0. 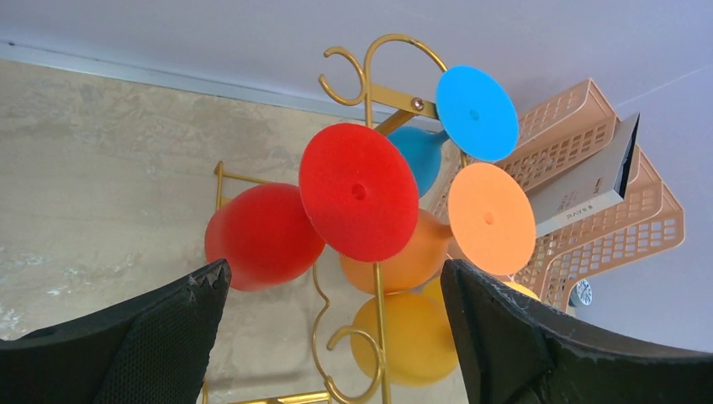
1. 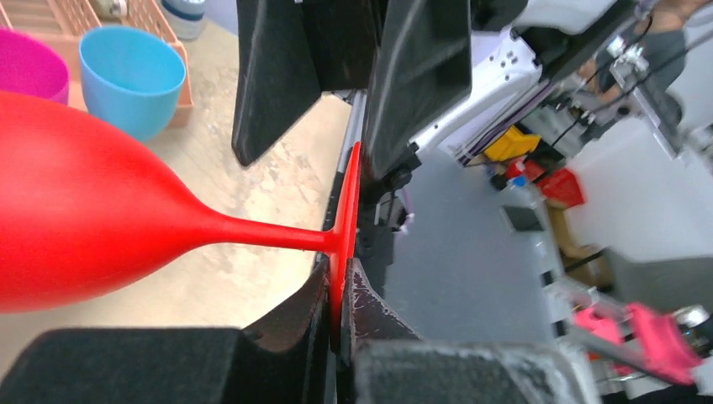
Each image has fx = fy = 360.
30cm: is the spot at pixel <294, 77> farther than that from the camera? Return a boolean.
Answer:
false
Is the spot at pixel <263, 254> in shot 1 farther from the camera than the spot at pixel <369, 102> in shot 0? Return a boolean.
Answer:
true
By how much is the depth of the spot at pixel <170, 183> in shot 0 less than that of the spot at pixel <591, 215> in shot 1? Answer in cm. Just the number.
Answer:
229.6
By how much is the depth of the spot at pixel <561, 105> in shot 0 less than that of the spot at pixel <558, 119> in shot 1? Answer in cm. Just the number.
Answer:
69.9
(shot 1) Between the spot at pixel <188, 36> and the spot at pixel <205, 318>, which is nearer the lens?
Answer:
spot at pixel <205, 318>
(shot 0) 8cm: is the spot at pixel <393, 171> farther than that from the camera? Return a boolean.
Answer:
true
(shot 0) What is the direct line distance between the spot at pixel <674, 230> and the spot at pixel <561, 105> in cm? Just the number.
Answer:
31.7
